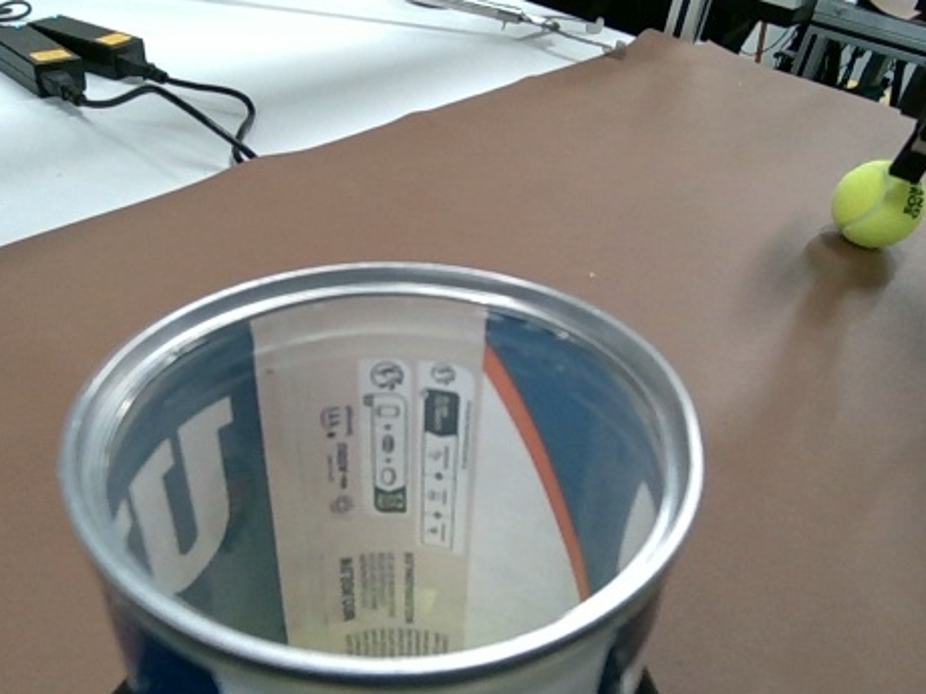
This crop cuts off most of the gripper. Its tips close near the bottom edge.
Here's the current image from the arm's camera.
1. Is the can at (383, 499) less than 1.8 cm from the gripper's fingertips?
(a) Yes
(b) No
b
